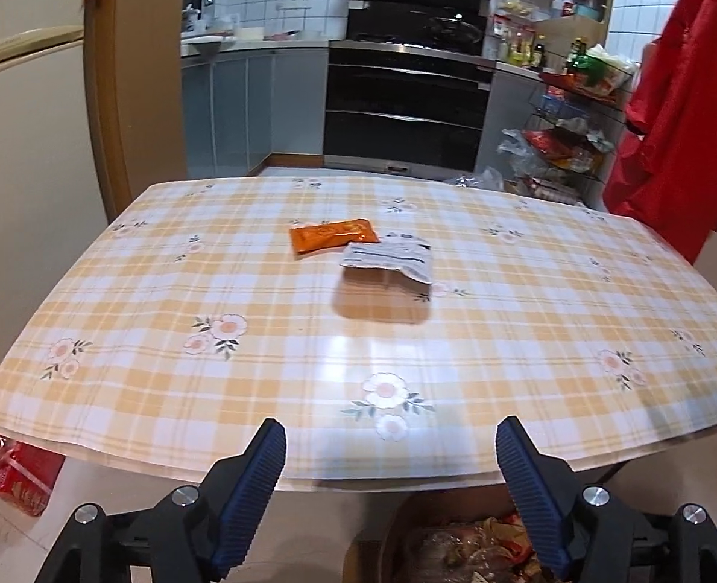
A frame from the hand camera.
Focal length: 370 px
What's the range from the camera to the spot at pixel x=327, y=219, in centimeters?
56.0 centimeters.
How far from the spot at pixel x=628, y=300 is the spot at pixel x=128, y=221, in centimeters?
82.7 centimeters.
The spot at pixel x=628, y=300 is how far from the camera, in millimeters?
451 millimeters.
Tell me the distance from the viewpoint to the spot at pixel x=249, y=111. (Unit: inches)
65.9 inches.
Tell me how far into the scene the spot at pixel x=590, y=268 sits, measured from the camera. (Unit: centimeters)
51.2 centimeters.
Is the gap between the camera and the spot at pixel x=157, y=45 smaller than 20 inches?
No.
